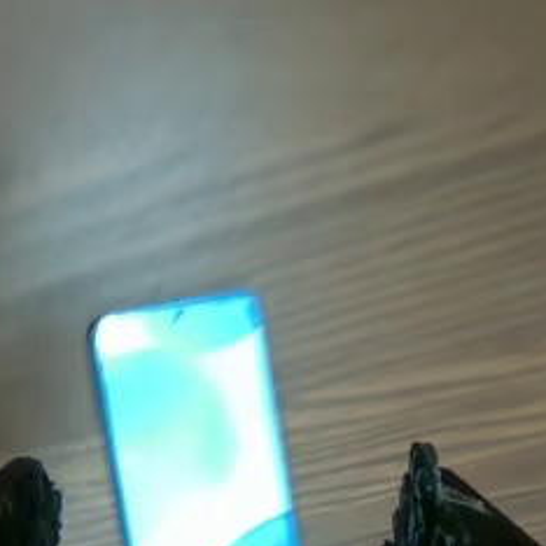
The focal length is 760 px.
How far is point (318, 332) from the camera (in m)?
0.36
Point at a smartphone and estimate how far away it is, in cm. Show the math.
Position in the image: (180, 351)
Opposite edges: (118, 492), (286, 464)
Span in the image = √((286 − 118)² + (492 − 464)²) = 170 px
Real span ≈ 7.5 cm
Distance = focal length × real span ÷ span in the image = 760 × 7.5 ÷ 170 = 33.5 cm
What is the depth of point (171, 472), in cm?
32.7
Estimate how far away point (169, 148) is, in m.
0.34
